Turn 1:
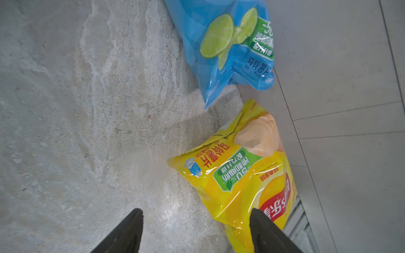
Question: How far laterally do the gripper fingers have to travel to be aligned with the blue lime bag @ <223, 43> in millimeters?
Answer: right by 28 millimetres

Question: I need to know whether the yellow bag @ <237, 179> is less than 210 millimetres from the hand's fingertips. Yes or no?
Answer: yes

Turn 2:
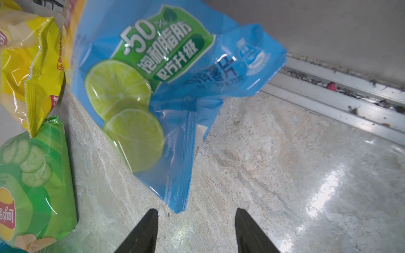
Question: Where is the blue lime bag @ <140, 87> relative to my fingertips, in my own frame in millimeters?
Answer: left by 37 millimetres, then up by 72 millimetres, then forward by 30 millimetres

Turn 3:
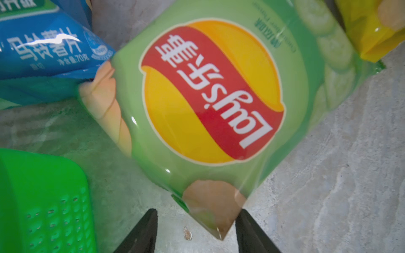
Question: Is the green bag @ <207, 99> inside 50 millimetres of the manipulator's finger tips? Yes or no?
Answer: no

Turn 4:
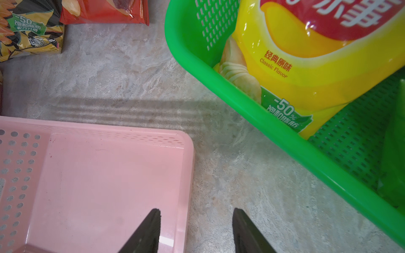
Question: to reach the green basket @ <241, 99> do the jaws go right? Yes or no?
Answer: yes

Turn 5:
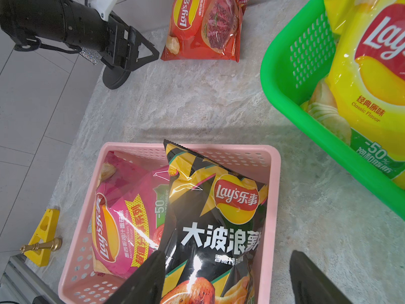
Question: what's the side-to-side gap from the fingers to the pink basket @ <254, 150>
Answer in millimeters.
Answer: right by 32 millimetres

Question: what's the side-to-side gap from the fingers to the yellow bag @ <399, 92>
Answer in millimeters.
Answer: right by 144 millimetres

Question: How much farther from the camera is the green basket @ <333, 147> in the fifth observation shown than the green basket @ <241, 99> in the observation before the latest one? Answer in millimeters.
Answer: 37 millimetres

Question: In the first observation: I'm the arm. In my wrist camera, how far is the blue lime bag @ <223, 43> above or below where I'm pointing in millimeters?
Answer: up by 100 millimetres

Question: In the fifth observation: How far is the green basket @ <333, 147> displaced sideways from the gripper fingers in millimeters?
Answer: right by 101 millimetres

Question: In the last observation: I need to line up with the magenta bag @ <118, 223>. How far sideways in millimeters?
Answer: left by 149 millimetres

